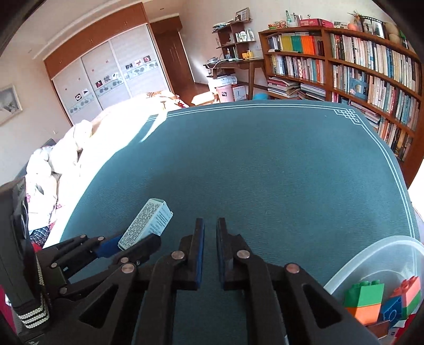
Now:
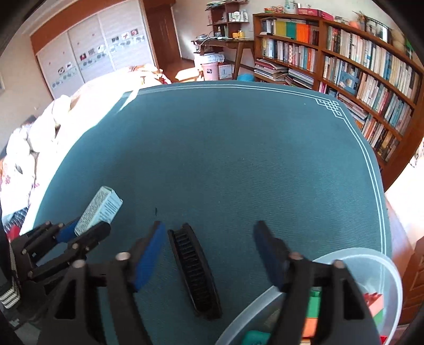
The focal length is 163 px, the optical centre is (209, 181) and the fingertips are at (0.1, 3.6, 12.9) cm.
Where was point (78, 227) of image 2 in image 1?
[123, 240]
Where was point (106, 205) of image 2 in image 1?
[157, 216]
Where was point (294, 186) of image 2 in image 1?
[326, 190]
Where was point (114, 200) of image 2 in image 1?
[165, 212]
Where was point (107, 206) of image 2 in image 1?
[159, 218]
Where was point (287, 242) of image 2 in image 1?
[329, 240]
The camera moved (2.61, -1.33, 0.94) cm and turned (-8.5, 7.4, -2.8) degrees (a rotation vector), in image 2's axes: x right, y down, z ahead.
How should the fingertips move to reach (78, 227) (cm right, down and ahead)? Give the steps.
In image 1: (123, 240)
Lens distortion: too large to triangulate
Depth: about 12.6 cm
Right of the camera: about -13.8 cm
Down from the camera: about 4.8 cm
Offset = (right, down, depth) - fingertips = (-13.8, 4.8, 12.6) - (0.1, 3.6, 12.9) = (-13.9, 1.2, -0.3) cm
Between the fingers? no
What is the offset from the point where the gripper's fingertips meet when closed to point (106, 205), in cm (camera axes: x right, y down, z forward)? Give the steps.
In image 1: (157, 216)
Lens distortion: too large to triangulate
Depth: about 14.5 cm
Right of the camera: about -10.8 cm
Down from the camera: about 2.5 cm
Offset = (right, down, depth) - fingertips = (-10.8, 2.5, 14.5) - (0.1, 3.6, 12.9) = (-10.9, -1.1, 1.6) cm
Between the fingers? no
